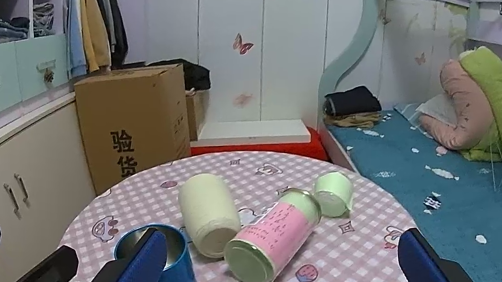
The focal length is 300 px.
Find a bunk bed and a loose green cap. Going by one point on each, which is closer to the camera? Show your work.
Bunk bed: at (497, 170), depth ≈ 117.7 cm
Loose green cap: at (334, 194), depth ≈ 43.3 cm
Compare the depths: 43.3 < 117.7
Closer: loose green cap
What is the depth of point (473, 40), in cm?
175.6
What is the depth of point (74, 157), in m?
1.058
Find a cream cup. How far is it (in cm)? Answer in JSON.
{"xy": [209, 214], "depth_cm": 35.0}
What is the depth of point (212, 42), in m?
1.712
